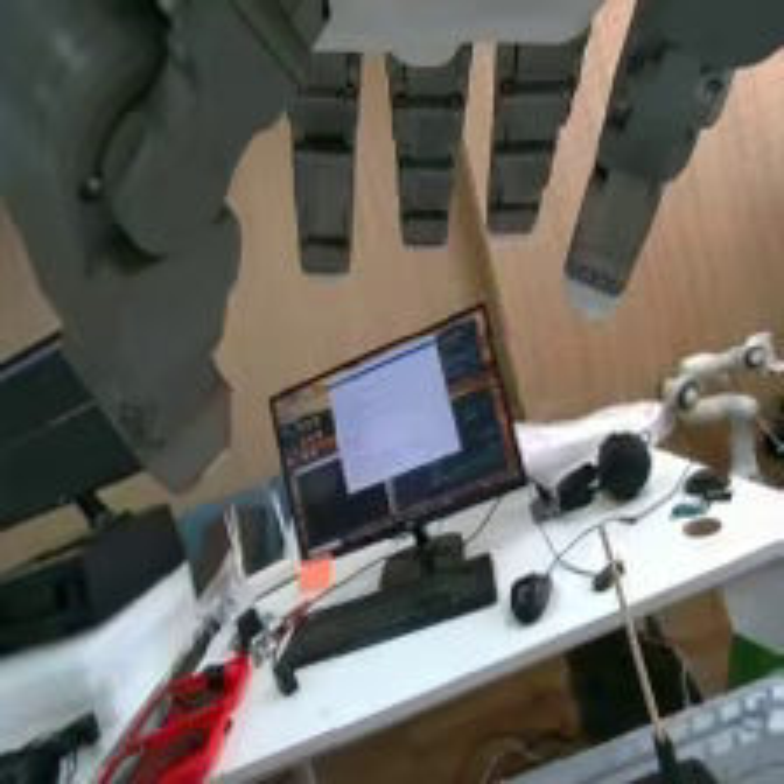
more remote of the monitor at column 411, row 435 and the keyboard at column 470, row 586	the monitor
longest extent of the monitor at column 411, row 435	53 centimetres
